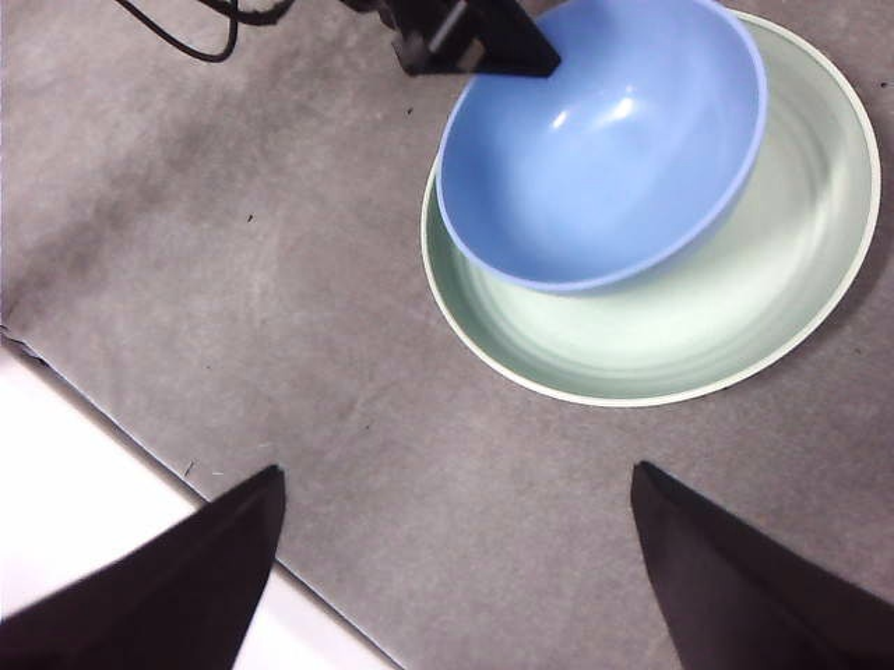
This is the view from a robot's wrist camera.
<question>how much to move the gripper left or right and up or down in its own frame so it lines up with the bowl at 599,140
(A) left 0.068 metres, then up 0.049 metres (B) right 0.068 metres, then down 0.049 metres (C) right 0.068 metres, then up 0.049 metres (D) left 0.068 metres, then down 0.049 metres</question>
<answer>C</answer>
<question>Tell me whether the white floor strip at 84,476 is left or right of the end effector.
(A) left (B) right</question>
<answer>A</answer>
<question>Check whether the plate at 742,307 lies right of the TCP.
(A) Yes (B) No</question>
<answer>A</answer>
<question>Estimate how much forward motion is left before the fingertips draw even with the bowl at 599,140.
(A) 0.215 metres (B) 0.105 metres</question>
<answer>A</answer>
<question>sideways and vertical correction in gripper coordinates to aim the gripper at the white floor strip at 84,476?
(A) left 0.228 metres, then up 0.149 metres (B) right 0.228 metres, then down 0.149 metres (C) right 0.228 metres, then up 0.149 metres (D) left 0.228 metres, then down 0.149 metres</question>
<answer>D</answer>
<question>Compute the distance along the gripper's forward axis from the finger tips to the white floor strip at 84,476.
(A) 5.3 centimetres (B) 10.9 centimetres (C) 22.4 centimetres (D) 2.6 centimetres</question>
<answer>C</answer>
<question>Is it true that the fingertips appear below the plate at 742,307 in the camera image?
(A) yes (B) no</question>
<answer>A</answer>
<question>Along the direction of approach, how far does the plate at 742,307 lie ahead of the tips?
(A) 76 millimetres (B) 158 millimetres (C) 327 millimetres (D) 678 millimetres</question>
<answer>B</answer>
